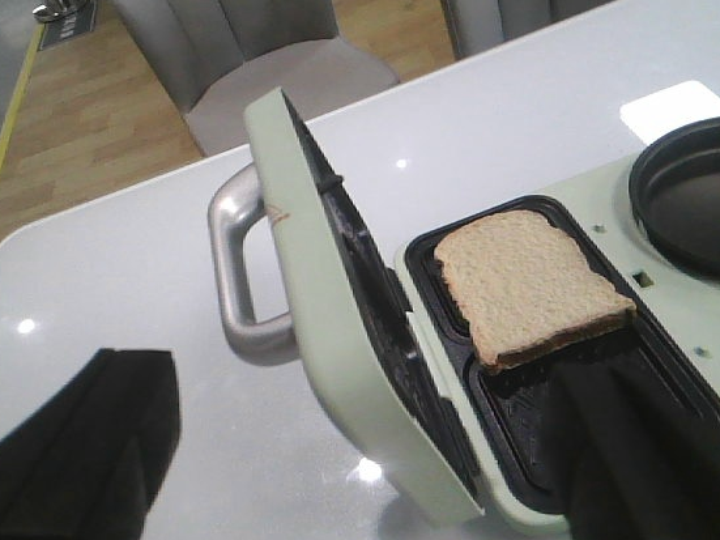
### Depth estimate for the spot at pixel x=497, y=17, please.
48.2 inches.

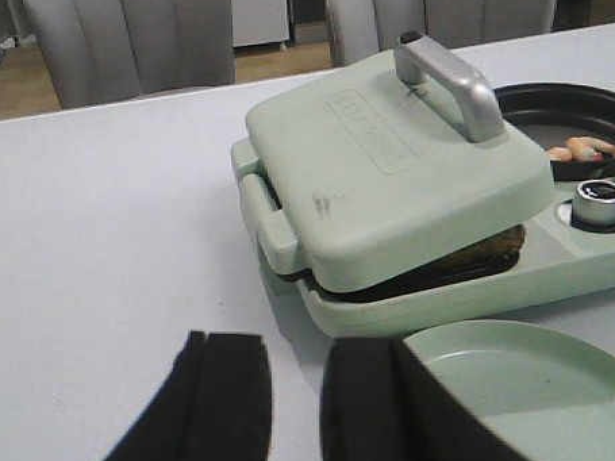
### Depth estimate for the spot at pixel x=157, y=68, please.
68.1 inches.

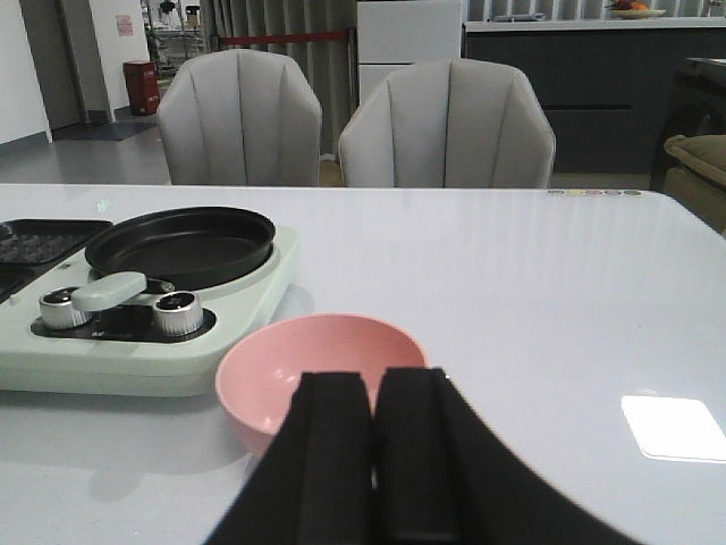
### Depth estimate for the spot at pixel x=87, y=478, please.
13.8 inches.

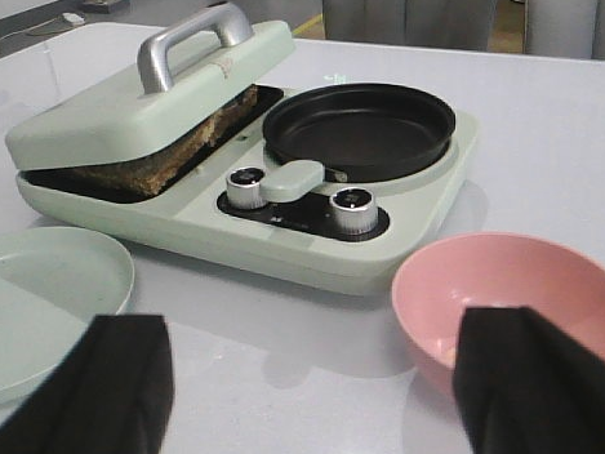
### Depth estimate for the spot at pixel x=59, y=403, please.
3.2 inches.

